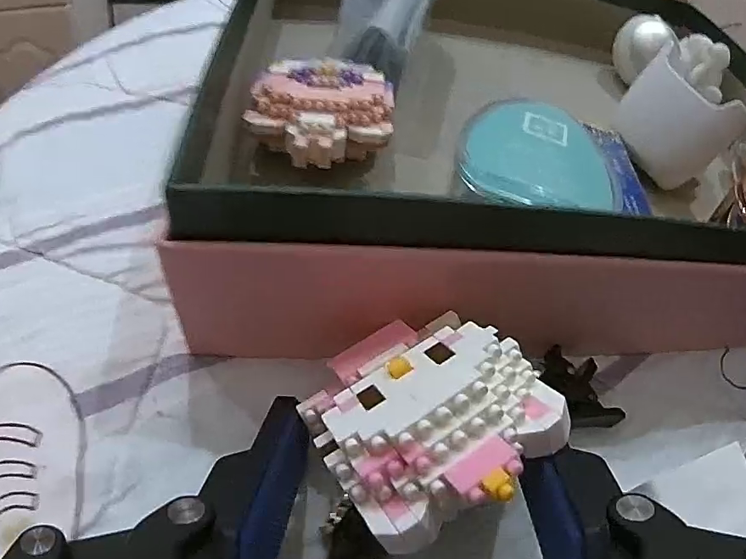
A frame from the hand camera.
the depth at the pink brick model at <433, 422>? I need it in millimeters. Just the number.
85

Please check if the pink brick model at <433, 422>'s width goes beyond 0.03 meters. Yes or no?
yes

